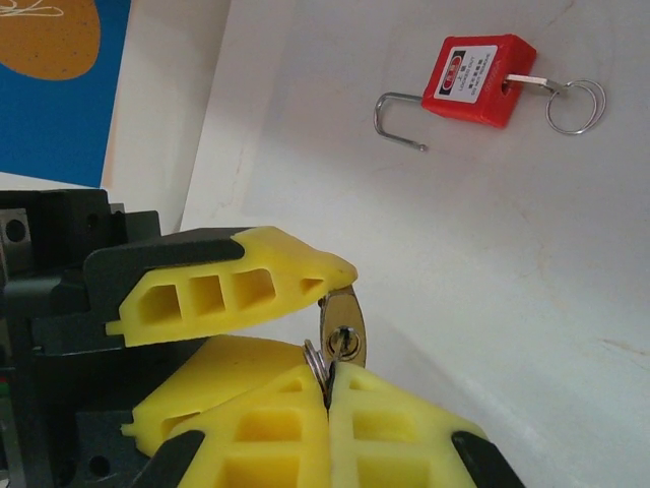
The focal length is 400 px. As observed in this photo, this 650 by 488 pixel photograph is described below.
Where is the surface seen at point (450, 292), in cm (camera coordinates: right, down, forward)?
(6.9, 2.6, 21.6)

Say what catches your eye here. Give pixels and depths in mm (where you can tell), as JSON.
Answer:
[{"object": "ring", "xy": [317, 364]}, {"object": "red padlock", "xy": [472, 69], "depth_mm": 195}, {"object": "brass padlock", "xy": [343, 323], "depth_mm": 112}]

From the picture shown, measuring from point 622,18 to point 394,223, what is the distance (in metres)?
0.145

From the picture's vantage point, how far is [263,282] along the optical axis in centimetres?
11.4

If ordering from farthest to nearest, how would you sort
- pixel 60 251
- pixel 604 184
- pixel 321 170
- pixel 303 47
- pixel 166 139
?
1. pixel 166 139
2. pixel 303 47
3. pixel 321 170
4. pixel 604 184
5. pixel 60 251

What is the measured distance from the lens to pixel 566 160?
6.84 inches

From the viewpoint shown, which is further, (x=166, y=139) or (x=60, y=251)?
(x=166, y=139)

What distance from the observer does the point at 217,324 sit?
0.106 m

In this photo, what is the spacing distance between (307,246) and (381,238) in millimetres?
148

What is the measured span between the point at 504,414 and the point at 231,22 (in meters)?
0.612

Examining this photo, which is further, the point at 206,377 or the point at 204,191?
the point at 204,191

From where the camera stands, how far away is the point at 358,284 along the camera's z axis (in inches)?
11.04

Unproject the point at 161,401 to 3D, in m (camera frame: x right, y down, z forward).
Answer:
(-0.043, 0.042, 0.106)

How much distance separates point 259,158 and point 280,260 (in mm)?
355

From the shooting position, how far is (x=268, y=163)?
0.424 meters

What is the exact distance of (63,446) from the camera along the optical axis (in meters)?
0.105

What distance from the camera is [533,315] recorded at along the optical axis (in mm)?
177

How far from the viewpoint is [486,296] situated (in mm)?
198
